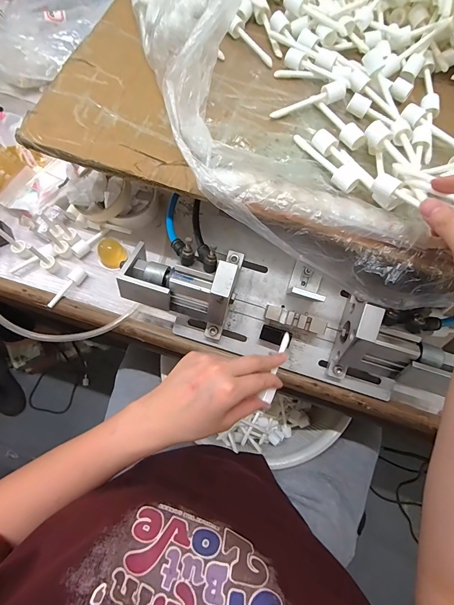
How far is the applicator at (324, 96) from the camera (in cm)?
33.7
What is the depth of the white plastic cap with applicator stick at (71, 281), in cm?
43.0
